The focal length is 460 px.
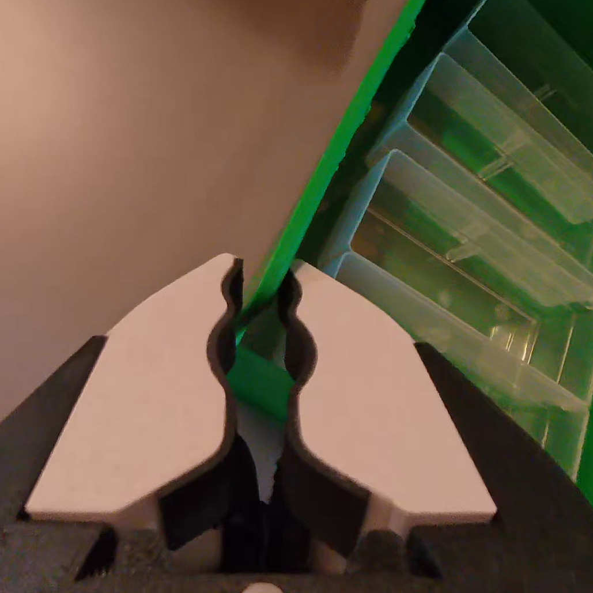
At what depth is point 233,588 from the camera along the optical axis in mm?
52

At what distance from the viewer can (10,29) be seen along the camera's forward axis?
0.634 ft

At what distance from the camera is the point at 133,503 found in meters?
0.06

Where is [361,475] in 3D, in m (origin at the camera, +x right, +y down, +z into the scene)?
(0.009, 0.026, 0.070)

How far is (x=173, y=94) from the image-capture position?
0.718ft

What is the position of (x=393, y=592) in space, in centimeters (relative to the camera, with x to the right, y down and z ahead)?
(1.0, 3.3, 5.3)

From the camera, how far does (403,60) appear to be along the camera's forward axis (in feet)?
0.89

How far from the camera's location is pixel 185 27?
0.23 meters

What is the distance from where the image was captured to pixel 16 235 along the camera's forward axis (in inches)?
7.03

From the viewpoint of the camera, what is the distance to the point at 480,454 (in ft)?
0.25

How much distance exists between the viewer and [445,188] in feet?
0.76

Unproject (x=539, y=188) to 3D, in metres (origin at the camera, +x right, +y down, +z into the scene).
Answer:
(0.140, -0.064, 0.284)
